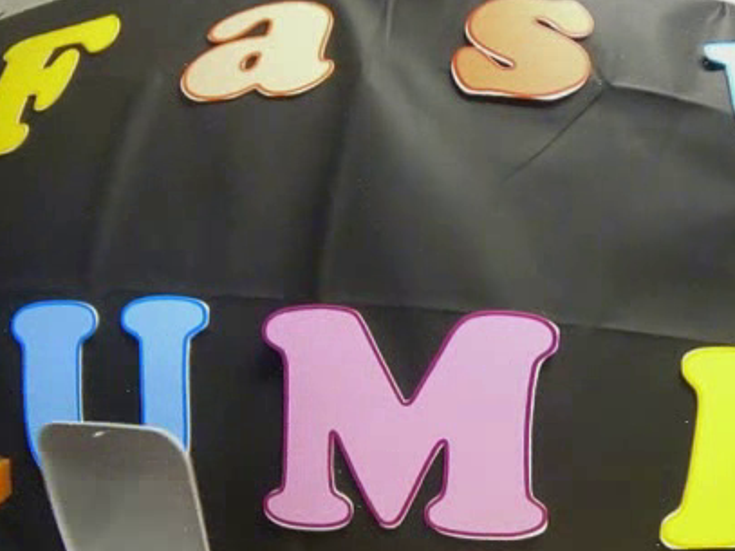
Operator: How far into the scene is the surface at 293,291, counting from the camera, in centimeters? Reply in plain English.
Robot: From the lens, the surface at 293,291 is about 69.7 centimeters away.
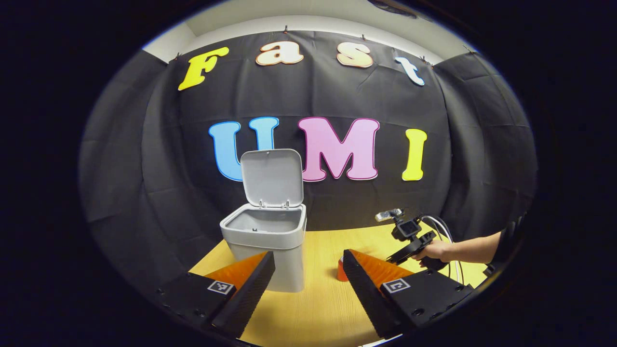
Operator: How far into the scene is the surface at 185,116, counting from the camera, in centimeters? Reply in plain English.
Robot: From the lens, the surface at 185,116 is about 54.0 centimeters away.
